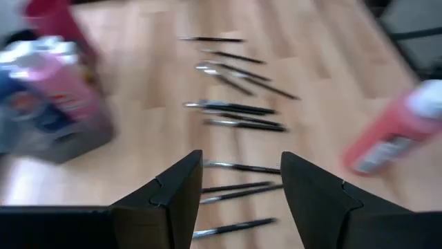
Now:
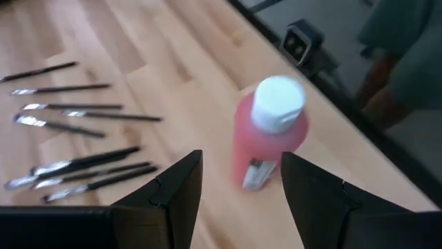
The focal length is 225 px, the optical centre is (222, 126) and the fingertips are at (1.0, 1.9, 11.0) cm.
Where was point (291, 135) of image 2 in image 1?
[436, 123]
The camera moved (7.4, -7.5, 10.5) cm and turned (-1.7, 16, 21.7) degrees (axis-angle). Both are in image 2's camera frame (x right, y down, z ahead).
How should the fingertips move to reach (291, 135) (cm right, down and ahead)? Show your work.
In image 1: (436, 123)
Lens distortion: small
Corrected for the turn = (436, 123) rotated by (1.7, -16, -21.7) degrees = (328, 63)
Parallax in y = 63 - 135 = -72 px
Pixels from centre = 63 - 126 = -63 px
Depth = (focal length · move down - pixels from centre · move ahead) / parallax = (225 · (-7.5) - (-63) · 10.5) / (-72) = (-1687.5 - (-661.5)) / (-72) = -1026 / (-72) = 14.2 cm
Right of the camera = (x - centre x) · depth / focal length = (291 - 222) · 14.2 / 225 = 4.4 cm
Down from the camera = (y - centre y) · depth / focal length = (135 - 126) · 14.2 / 225 = 0.6 cm
Offset = (right, down, depth) - fingertips = (4.4, 0.6, 14.2) - (1.0, 1.9, 11.0) = (3.4, -1.3, 3.2) cm
Would the fingertips close on that exact spot? no
